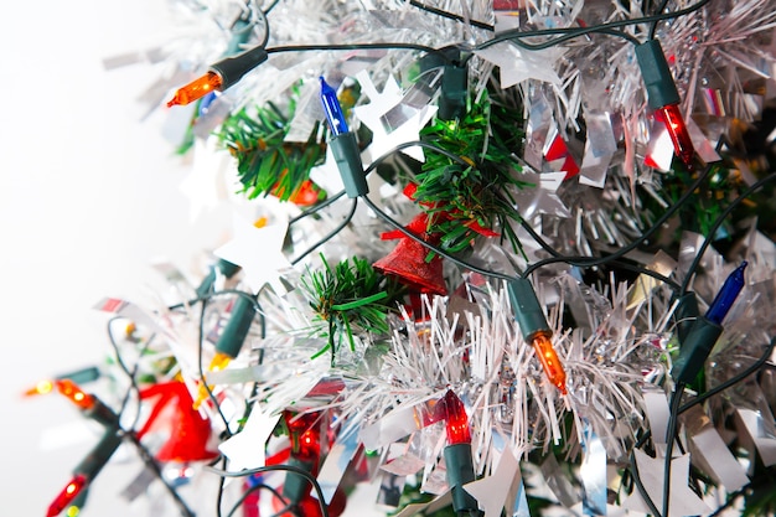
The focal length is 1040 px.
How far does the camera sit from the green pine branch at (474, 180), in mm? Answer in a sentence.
The green pine branch at (474, 180) sits about 334 millimeters away.
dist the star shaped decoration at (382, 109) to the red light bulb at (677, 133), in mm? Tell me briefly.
Around 95 millimeters, point to point.
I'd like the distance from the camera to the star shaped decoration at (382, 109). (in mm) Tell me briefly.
Approximately 344 millimeters.
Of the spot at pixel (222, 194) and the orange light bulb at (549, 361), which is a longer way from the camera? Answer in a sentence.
I think the spot at pixel (222, 194).
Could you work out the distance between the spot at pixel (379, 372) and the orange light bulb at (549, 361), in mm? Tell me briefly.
Roughly 63 millimeters.
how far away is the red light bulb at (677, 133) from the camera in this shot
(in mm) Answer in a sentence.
It's roughly 322 millimeters from the lens.
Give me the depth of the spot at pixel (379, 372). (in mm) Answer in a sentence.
I'd say 345 millimeters.
